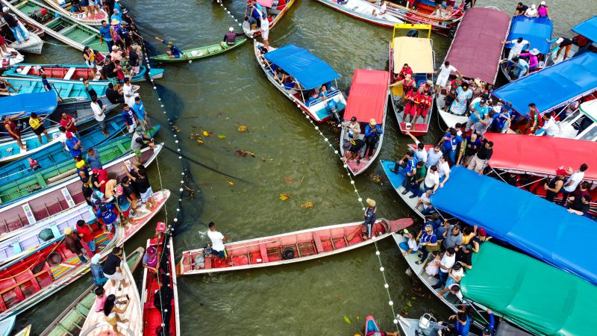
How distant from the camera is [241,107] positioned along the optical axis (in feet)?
79.9

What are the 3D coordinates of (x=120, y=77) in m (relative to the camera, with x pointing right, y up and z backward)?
(-10.09, 5.14, -22.78)

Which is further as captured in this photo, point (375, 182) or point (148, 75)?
point (148, 75)

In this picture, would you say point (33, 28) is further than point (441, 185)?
Yes

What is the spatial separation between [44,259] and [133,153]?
6118 mm

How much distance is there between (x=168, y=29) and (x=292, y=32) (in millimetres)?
9384

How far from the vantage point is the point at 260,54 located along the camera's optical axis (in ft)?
85.7

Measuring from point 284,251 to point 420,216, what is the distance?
662 cm

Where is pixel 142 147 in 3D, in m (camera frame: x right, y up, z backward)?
(-7.90, 1.04, -20.41)

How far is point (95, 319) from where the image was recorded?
1342 cm

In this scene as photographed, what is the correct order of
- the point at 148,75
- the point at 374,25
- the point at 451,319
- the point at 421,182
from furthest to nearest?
the point at 374,25 > the point at 148,75 > the point at 421,182 > the point at 451,319

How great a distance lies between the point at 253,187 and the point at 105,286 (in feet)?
26.1

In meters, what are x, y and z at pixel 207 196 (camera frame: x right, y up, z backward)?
(-4.41, -1.36, -19.53)

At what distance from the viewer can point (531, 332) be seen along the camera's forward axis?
13211 mm

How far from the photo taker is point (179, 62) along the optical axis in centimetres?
2691

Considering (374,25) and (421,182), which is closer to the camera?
(421,182)

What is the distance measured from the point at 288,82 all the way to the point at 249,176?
280 inches

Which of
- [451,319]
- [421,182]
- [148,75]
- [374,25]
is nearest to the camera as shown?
[451,319]

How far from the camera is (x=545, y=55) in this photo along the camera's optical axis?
84.0ft

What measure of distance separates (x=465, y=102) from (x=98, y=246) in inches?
761

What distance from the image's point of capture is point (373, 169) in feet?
68.5

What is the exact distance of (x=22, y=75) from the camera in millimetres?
22594

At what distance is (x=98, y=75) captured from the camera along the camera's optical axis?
2403 centimetres
